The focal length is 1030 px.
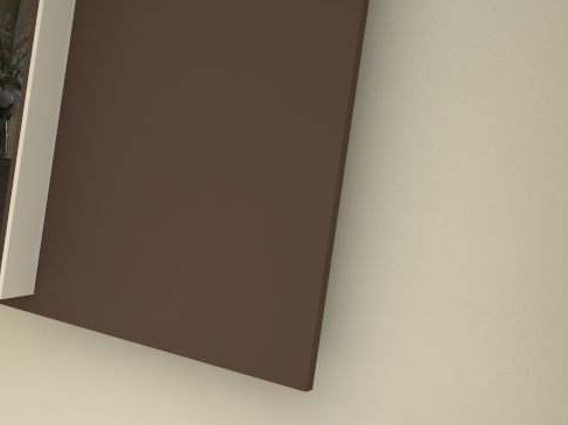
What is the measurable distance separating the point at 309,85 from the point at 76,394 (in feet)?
3.76

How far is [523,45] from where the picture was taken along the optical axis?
7.90ft

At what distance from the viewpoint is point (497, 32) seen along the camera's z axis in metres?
2.43

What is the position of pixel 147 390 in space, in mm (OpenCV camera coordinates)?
(-374, 486, 2847)

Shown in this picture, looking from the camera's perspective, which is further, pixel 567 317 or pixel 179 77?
pixel 179 77

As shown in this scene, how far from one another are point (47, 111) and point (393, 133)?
0.94m

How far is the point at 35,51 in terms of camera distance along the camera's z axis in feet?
8.79

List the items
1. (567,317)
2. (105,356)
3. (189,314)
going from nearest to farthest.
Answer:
1. (567,317)
2. (189,314)
3. (105,356)

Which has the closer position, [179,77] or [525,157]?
[525,157]

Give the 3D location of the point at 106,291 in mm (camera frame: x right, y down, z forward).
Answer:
(-473, 212, 2749)

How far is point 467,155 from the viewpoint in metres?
2.47

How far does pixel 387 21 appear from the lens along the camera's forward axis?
100 inches

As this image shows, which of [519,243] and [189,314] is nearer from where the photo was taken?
[519,243]

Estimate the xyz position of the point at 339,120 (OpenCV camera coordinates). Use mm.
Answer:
(131, -218, 2460)

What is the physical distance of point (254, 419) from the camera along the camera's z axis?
107 inches

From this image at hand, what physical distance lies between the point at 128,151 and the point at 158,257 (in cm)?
29

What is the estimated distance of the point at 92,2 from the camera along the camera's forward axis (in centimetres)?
277

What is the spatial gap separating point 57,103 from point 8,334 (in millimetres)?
743

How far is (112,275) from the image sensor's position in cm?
274

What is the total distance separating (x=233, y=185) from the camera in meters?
2.58

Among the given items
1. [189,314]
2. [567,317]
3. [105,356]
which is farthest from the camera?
[105,356]

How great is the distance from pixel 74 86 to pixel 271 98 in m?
0.61

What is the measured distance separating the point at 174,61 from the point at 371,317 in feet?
2.68
